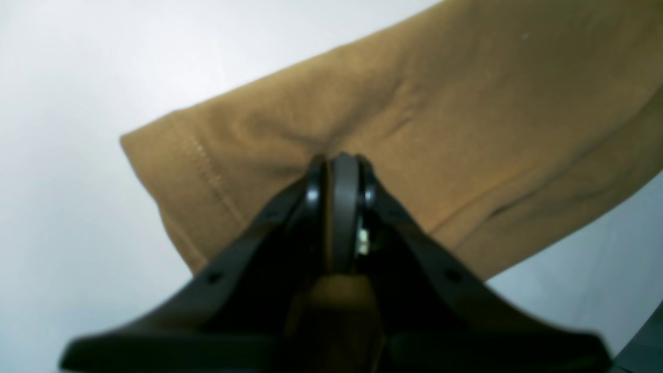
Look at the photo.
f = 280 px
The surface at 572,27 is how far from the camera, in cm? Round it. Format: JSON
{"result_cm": 15}
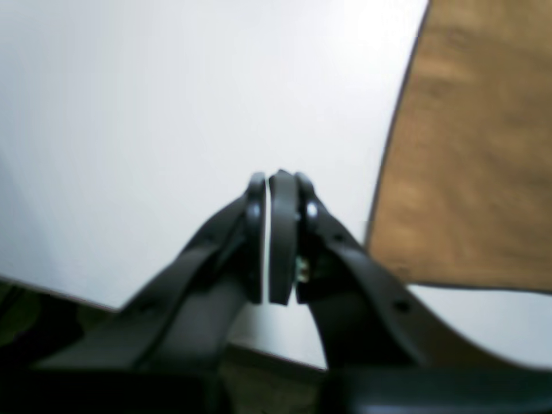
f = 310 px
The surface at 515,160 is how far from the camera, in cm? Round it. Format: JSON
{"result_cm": 15}
